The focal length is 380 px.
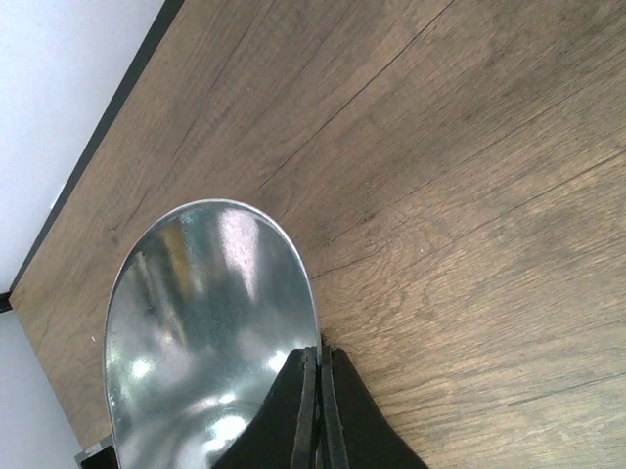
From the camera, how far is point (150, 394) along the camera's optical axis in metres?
0.151

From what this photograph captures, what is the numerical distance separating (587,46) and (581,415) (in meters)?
0.211

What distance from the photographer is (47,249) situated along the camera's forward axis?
55.8 centimetres

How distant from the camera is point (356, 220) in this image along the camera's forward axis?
28.3 centimetres

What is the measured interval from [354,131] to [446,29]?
0.272 ft

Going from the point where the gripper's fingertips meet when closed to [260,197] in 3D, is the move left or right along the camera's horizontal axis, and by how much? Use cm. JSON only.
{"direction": "left", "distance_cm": 4.5}

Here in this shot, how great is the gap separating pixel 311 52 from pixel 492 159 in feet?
0.480

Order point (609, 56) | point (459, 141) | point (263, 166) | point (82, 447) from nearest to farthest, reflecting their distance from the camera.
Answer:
point (609, 56), point (459, 141), point (263, 166), point (82, 447)

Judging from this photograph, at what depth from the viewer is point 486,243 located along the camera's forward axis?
0.238 m

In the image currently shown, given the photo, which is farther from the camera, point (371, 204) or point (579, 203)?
point (371, 204)

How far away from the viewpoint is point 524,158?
21.8 centimetres

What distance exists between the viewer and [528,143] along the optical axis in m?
0.215

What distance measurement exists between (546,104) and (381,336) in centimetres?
18.8

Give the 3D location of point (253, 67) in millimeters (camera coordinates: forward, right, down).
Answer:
(303, -46, -133)

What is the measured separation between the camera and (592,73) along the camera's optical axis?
0.194m

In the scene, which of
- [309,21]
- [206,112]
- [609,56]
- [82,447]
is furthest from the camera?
[82,447]

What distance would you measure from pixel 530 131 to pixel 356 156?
0.109m

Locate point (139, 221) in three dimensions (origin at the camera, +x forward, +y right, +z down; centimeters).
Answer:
(42.4, -19.2, -1.5)

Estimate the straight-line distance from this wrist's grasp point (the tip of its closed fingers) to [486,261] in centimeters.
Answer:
18.3

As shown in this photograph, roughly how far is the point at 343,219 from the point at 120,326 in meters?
0.174

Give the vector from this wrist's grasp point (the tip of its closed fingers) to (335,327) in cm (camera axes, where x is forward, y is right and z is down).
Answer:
(21.9, 1.8, 4.2)

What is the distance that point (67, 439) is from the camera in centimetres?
68.0

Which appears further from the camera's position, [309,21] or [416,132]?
[309,21]

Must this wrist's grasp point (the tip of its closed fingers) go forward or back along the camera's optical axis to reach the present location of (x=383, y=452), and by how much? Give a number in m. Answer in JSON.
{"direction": "back", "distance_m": 0.044}

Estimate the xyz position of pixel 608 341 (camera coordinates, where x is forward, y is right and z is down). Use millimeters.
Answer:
(214, 169, 61)

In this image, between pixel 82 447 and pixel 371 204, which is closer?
pixel 371 204

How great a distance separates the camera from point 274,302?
0.132 metres
